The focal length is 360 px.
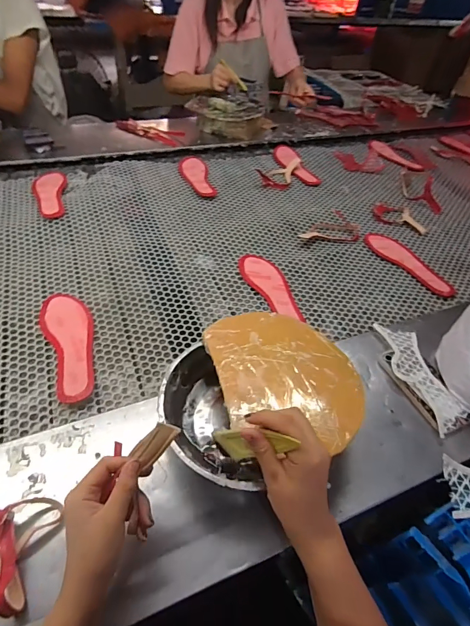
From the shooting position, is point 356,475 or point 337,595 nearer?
point 337,595

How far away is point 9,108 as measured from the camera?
1099 millimetres

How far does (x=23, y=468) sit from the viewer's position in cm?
45.1

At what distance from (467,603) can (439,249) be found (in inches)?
28.95

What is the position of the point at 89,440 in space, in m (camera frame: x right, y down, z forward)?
(-0.194, 0.169, 0.482)

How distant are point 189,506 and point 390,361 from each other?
373 millimetres

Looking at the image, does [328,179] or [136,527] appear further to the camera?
[328,179]

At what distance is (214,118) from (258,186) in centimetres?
29.9

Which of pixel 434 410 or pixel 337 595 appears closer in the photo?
pixel 337 595

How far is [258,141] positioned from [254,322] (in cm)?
88.5

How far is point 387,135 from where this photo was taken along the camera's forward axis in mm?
1386

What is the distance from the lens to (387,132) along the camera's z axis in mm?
1386

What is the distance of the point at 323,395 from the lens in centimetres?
46.8

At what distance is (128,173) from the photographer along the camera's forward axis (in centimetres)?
102.5

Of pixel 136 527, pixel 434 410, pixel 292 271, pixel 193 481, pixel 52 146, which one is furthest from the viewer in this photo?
pixel 52 146

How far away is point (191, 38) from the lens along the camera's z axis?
1288 mm

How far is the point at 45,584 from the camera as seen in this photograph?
0.38m

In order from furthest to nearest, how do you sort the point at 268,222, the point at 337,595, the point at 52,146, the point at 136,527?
the point at 52,146 > the point at 268,222 > the point at 136,527 > the point at 337,595

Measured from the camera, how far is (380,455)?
49.9 centimetres

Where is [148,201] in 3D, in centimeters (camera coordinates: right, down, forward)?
(-22.7, -29.1, 94.8)

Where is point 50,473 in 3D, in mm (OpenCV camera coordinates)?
(-228, 199, 451)

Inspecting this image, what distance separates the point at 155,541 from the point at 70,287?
492 mm

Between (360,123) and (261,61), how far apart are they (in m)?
0.43
